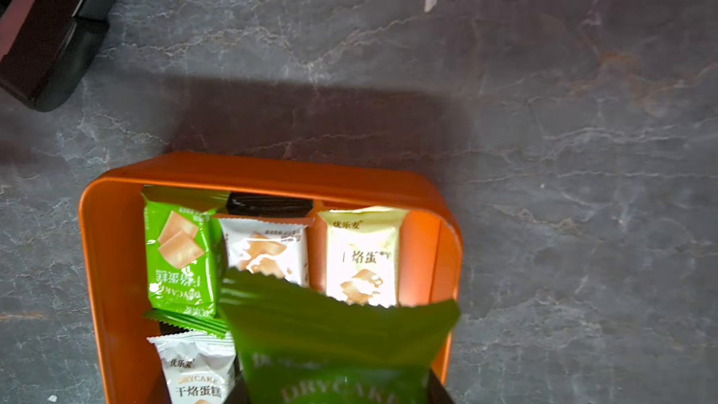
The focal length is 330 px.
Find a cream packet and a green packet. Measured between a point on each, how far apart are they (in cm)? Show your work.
Cream packet: pixel (361, 230), depth ≈ 19.2 cm
Green packet: pixel (186, 255), depth ≈ 19.3 cm
Offset across the image ≈ 10.2 cm
Depth offset = 19.3 - 19.2 = 0.1 cm
Straight-line distance = √(offset across the image² + depth offset²) = √(10.2² + 0.1²) = 10.2 cm
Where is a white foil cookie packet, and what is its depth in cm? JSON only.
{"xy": [196, 356], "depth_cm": 21.5}
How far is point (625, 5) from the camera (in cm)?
16.3
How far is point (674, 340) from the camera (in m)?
0.199
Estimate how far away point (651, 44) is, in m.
0.165
